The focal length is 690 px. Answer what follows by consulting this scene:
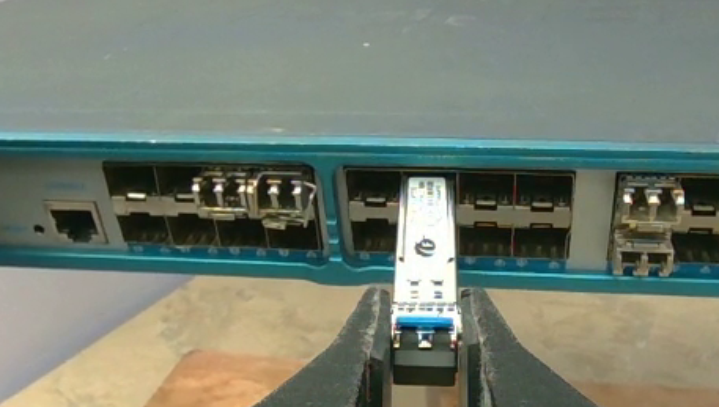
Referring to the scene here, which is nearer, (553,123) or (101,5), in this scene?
(553,123)

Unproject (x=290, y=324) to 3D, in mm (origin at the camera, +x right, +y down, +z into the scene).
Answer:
(-62, 111, 634)

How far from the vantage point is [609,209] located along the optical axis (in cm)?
16.4

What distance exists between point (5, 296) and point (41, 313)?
3.7cm

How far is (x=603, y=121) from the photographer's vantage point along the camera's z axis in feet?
0.557

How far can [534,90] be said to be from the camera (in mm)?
195

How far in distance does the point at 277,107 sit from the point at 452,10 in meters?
0.123

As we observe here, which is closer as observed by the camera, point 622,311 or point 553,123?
point 553,123

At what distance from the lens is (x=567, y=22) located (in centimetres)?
25.8

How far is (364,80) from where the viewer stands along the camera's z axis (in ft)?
0.690

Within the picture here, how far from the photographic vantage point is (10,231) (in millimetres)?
208

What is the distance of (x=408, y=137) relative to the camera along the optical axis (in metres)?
0.169

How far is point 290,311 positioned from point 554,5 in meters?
0.436

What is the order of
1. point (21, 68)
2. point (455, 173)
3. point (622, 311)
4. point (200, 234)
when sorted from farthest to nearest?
point (622, 311) > point (21, 68) > point (200, 234) > point (455, 173)

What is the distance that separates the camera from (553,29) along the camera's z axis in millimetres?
253

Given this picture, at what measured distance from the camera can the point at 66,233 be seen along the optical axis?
20.4 cm

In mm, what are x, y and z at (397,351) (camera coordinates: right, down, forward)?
(7, 29, 131)

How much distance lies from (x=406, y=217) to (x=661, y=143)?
2.47 inches

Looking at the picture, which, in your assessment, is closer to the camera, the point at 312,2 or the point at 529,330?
the point at 312,2

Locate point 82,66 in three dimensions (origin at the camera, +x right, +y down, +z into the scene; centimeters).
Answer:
(-9.4, -4.6, 24.6)

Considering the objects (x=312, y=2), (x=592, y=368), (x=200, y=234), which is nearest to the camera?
(x=200, y=234)

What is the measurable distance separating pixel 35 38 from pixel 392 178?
0.600ft

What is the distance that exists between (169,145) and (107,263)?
47 millimetres
